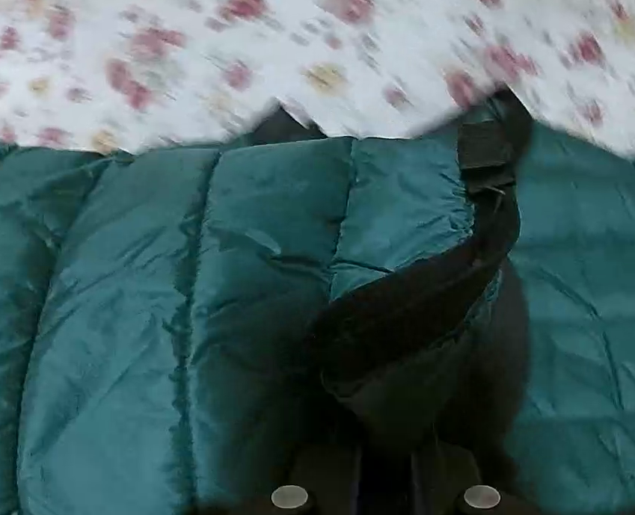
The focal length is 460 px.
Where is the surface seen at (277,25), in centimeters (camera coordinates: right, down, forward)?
(-3.3, -16.5, 29.9)

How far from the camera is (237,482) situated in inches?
4.18

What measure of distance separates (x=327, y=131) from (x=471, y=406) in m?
0.20

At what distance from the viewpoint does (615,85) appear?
28.7 centimetres

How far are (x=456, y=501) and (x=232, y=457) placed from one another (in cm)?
6.1

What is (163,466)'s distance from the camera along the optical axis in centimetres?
10.8

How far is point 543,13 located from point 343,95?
16.4cm

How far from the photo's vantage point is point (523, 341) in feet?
0.69

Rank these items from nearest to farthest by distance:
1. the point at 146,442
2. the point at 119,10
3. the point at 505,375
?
the point at 146,442 < the point at 505,375 < the point at 119,10

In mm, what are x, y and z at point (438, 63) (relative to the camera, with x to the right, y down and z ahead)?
(79, -136, 293)

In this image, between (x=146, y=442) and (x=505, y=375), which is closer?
(x=146, y=442)

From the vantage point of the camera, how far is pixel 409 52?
294mm

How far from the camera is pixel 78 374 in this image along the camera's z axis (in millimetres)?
122

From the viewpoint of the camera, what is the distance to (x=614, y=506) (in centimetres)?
15.2

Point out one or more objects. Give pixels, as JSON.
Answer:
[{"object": "teal quilted puffer jacket", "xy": [87, 305]}]

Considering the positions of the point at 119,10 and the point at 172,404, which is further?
the point at 119,10

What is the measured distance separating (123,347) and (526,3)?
33.4cm

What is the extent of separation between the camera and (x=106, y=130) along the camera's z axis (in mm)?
324
